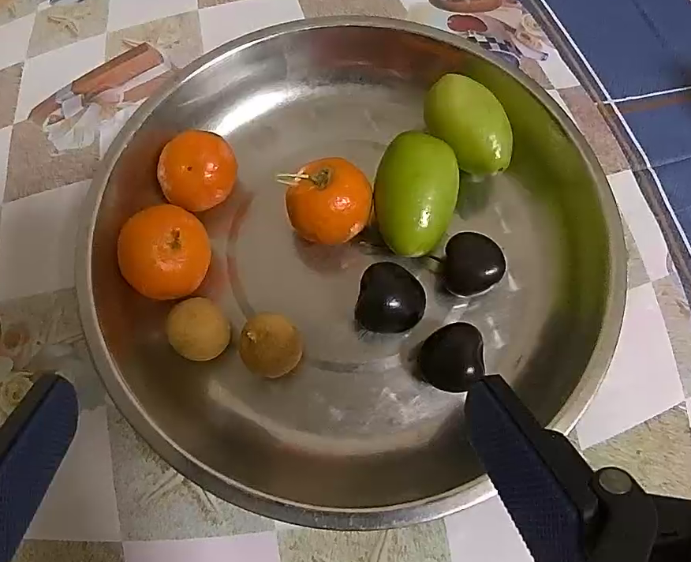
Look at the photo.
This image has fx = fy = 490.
1. Which one is closer up, the point at <253, 452> or the point at <552, 88>?
The point at <253, 452>.
2. Estimate the distance between the camera and the point at <121, 552>. In inches, please. Round it.
Roughly 7 inches.
3. Pick the nearer of the bowl @ <596, 253> and the point at <371, 70>.
The bowl @ <596, 253>.
